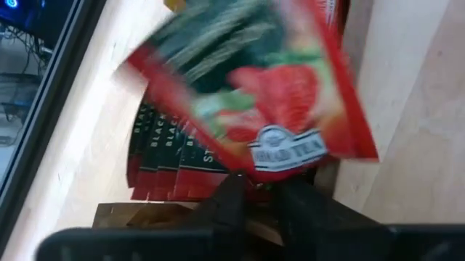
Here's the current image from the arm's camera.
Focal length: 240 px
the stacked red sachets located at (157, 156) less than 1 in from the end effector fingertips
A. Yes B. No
B. No
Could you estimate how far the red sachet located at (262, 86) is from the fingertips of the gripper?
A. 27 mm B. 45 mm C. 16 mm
B. 45 mm
